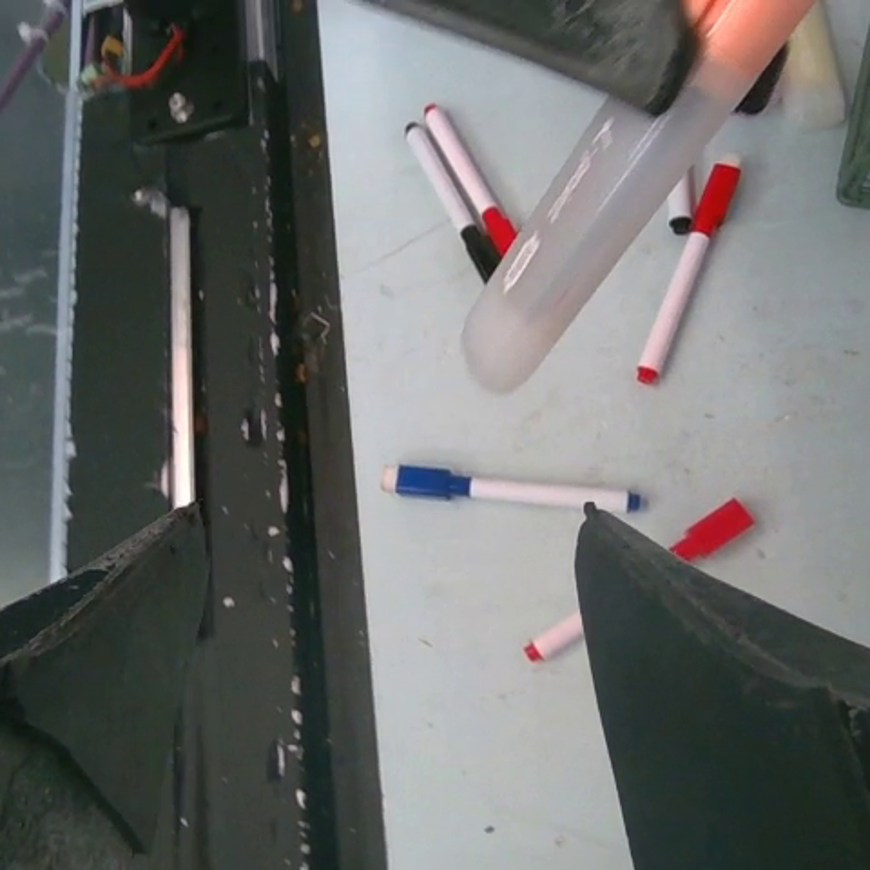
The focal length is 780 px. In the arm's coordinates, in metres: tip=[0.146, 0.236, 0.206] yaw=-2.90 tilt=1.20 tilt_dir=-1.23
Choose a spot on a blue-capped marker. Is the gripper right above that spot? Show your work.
Blue-capped marker: at (421, 481)
Spot straight below the gripper: (507, 604)
Gap right in the image ≈ -0.035 m
Gap up in the image ≈ 0.054 m
Image right, in the arm's axes = (cos(yaw), sin(yaw)) = (cos(-2.90), sin(-2.90)) = (-0.971, -0.239)
Image up, in the arm's axes = (-sin(yaw), cos(yaw)) = (0.239, -0.971)
Move = gap right × image right + gap up × image up = -0.035 × (-0.971, -0.239) + 0.054 × (0.239, -0.971) = (0.047, -0.044) m
Target = tip + move = (0.146, 0.236) + (0.047, -0.044) = (0.193, 0.192) m
Distance to move = √(0.047² + (-0.044)²) = 0.064 m
Lined up (within 0.02 m)? 0.064 ≥ 0.02, so no
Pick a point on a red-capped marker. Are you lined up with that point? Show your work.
Red-capped marker: at (715, 203)
Spot straight below the gripper: (507, 604)
Gap right in the image ≈ 0.100 m
Gap up in the image ≈ 0.170 m
Image right, in the arm's axes = (cos(yaw), sin(yaw)) = (cos(-2.90), sin(-2.90)) = (-0.971, -0.239)
Image up, in the arm's axes = (-sin(yaw), cos(yaw)) = (0.239, -0.971)
Move = gap right × image right + gap up × image up = 0.100 × (-0.971, -0.239) + 0.170 × (0.239, -0.971) = (-0.056, -0.189) m
Target = tip + move = (0.146, 0.236) + (-0.056, -0.189) = (0.090, 0.047) m
Distance to move = √((-0.056)² + (-0.189)²) = 0.197 m
Lined up (within 0.02 m)? 0.197 ≥ 0.02, so no
